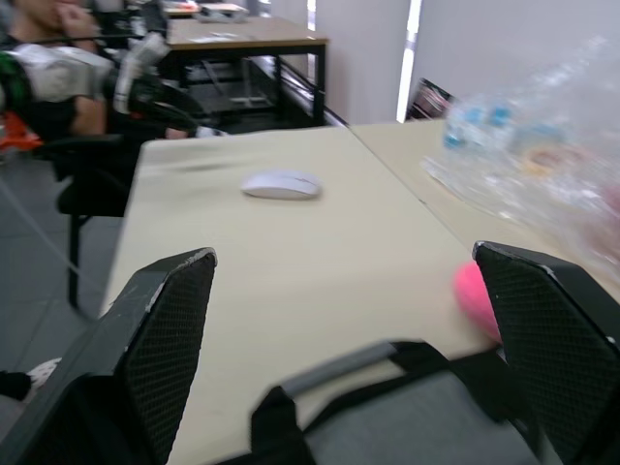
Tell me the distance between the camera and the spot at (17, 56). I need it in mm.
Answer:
439 mm.
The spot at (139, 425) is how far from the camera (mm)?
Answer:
61 mm.
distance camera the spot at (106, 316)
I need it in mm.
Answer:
64 mm.
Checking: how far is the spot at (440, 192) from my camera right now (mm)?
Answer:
543 mm.
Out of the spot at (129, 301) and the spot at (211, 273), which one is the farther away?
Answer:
The spot at (211, 273).
